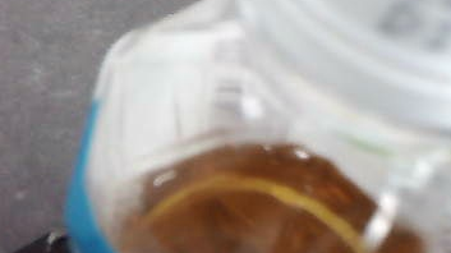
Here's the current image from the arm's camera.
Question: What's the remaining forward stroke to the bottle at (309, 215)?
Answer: 0.3 inches.

